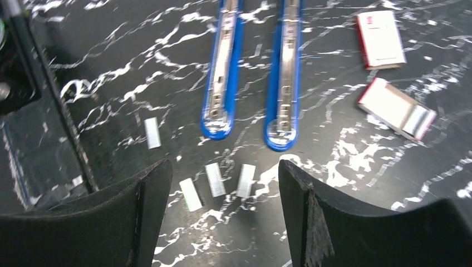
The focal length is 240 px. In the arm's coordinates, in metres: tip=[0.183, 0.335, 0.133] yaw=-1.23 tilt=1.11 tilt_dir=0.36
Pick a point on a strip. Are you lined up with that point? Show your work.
Strip: at (191, 196)
Spot straight below the gripper: (233, 177)
Offset right in the image ≈ -0.044 m
Offset up in the image ≈ -0.019 m
Image right, in the arm's axes = (cos(yaw), sin(yaw)) = (cos(-1.23), sin(-1.23)) = (0.334, -0.942)
Image up, in the arm's axes = (-sin(yaw), cos(yaw)) = (0.942, 0.334)
Move = offset right × image right + offset up × image up = -0.044 × (0.334, -0.942) + (-0.019) × (0.942, 0.334) = (-0.033, 0.035) m
Target = tip + move = (0.183, 0.335) + (-0.033, 0.035) = (0.150, 0.370) m
Length of the move = √((-0.033)² + 0.035²) = 0.048 m
Lined up (within 0.02 m)? 0.048 ≥ 0.02, so no
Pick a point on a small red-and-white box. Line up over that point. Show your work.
Small red-and-white box: at (379, 34)
Spot straight below the gripper: (233, 177)
Offset right in the image ≈ 0.174 m
Offset up in the image ≈ 0.162 m
Image right, in the arm's axes = (cos(yaw), sin(yaw)) = (cos(-1.23), sin(-1.23)) = (0.334, -0.942)
Image up, in the arm's axes = (-sin(yaw), cos(yaw)) = (0.942, 0.334)
Move = offset right × image right + offset up × image up = 0.174 × (0.334, -0.942) + 0.162 × (0.942, 0.334) = (0.211, -0.110) m
Target = tip + move = (0.183, 0.335) + (0.211, -0.110) = (0.394, 0.225) m
Length of the move = √(0.211² + (-0.110)²) = 0.238 m
Lined up already (within 0.02 m)? 0.238 ≥ 0.02, so no
